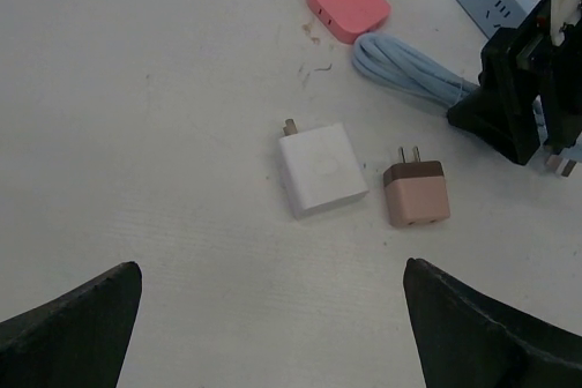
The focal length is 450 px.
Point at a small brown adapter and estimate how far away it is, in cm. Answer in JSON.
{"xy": [415, 188], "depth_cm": 32.9}
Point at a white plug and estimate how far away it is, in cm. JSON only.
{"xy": [320, 170], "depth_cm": 31.7}
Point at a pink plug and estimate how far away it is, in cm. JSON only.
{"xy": [345, 0], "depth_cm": 38.6}
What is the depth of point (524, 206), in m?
0.370
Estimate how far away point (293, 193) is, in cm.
31.7
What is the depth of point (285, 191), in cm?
34.1
